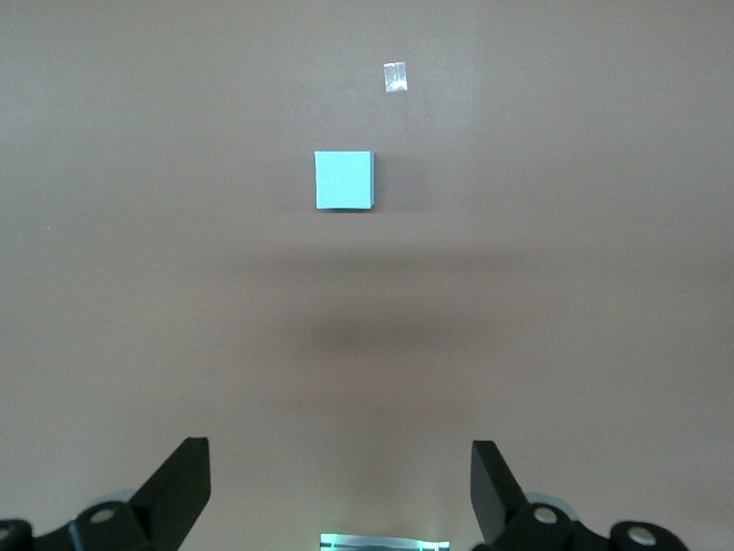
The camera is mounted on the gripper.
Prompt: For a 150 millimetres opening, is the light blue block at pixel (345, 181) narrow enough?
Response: Yes.

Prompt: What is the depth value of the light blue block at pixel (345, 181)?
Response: About 479 millimetres.

